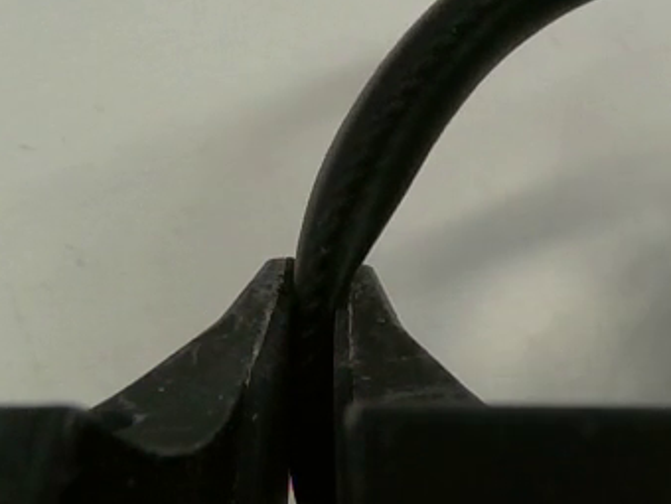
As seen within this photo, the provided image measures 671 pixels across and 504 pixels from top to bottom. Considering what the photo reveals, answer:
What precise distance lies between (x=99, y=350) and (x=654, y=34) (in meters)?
0.248

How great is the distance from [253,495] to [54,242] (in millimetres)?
270

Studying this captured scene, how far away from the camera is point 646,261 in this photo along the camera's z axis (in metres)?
0.274

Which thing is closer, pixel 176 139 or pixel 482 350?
pixel 482 350

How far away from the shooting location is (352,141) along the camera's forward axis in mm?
112

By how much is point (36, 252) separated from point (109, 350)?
0.180 feet

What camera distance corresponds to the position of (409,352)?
99mm

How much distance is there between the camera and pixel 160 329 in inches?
12.14

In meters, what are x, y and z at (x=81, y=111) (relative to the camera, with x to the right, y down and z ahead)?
(-0.110, -0.061, 0.334)

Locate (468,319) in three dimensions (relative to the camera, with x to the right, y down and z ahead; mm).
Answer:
(49, 24, 284)

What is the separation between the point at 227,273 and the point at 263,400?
0.222 metres

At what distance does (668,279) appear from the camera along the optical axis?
27.1cm

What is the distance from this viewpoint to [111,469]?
4.5 cm

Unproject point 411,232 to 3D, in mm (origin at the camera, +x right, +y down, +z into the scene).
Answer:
(29, -8, 294)

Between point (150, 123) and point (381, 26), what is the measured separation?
0.105 meters

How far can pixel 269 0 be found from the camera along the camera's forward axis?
0.325 meters

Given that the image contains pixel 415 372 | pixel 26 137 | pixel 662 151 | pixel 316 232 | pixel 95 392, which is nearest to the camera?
pixel 415 372

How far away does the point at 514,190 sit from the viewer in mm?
288

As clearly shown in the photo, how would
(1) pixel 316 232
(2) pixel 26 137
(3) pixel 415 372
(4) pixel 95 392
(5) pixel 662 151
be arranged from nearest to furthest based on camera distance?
(3) pixel 415 372, (1) pixel 316 232, (5) pixel 662 151, (4) pixel 95 392, (2) pixel 26 137

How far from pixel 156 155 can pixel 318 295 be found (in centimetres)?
22.3

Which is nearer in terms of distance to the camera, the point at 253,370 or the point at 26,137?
the point at 253,370

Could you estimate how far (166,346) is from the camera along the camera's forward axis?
0.307m

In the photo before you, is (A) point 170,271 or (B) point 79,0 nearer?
(A) point 170,271
